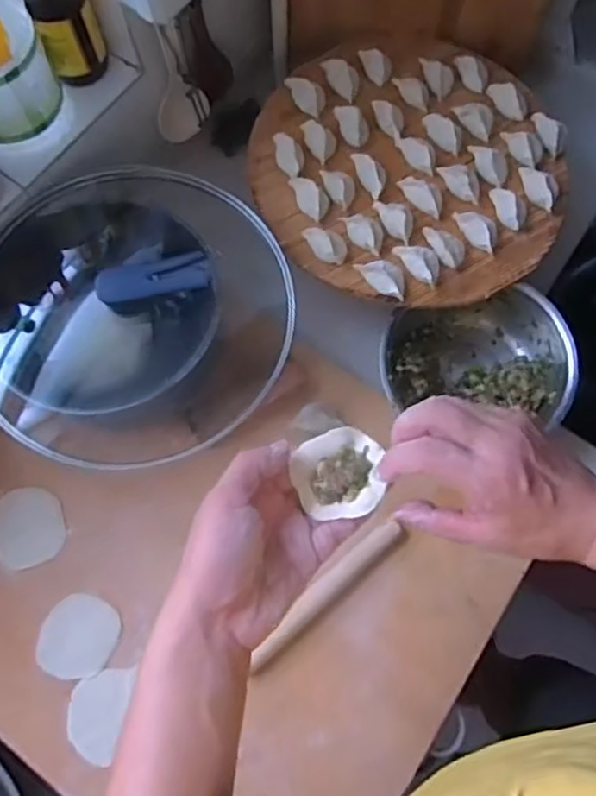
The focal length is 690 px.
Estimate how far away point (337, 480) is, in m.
0.486
